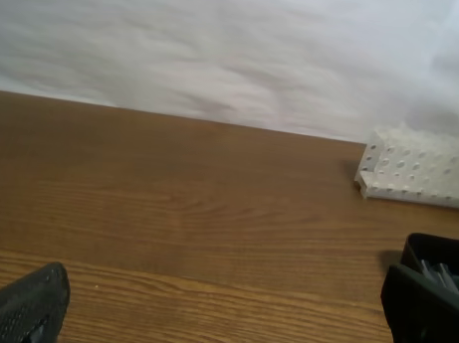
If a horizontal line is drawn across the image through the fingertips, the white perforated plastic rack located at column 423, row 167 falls above it.
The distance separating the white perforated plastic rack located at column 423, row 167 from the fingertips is 17.3 inches.
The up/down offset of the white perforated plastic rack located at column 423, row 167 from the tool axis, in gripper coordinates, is 4.8 inches down.
